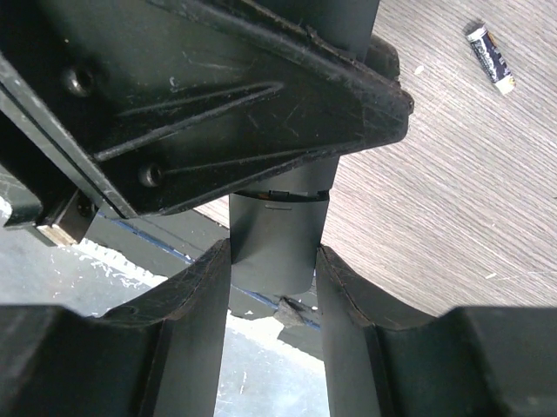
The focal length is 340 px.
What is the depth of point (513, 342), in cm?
3.3
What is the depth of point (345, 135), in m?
0.093
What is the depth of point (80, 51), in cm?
7.6
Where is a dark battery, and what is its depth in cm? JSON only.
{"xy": [480, 39], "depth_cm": 18.6}
